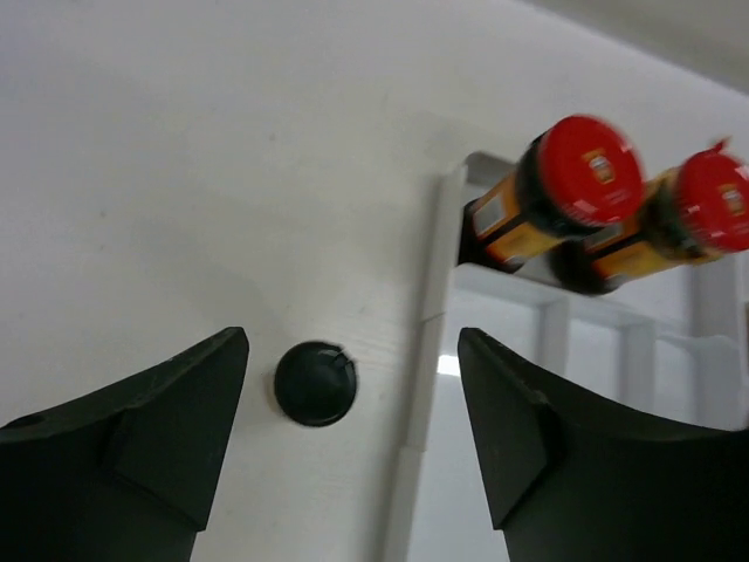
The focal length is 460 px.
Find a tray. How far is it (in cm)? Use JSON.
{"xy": [653, 345], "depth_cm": 36.0}
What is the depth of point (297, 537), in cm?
29.2
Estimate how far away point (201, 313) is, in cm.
31.1
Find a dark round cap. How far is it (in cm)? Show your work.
Pixel: (316, 375)
Edges: (315, 341), (315, 426)
Span in the image = 426 - 341 = 85 px
Physical span ≈ 4.0 cm
Depth = focal length · physical span / span in the image = 460 · 4.0 / 85 = 21.6 cm
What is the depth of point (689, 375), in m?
0.395
